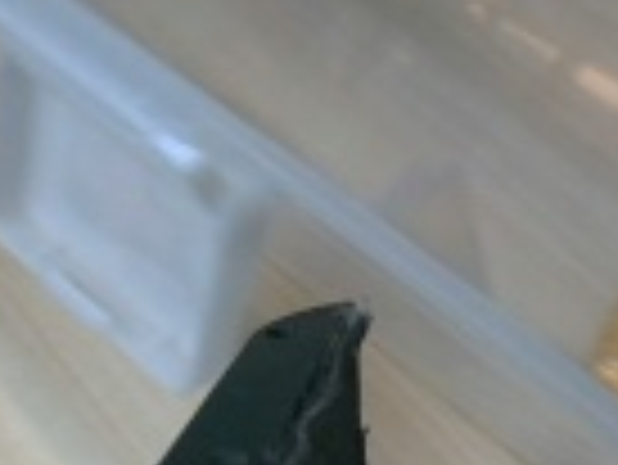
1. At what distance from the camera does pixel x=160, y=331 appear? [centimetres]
around 19.6 cm
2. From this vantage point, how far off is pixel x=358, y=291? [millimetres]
around 255 mm
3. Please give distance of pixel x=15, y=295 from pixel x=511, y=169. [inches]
around 5.4 in
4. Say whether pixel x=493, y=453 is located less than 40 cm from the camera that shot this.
yes
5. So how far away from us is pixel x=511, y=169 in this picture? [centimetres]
around 26.0 cm
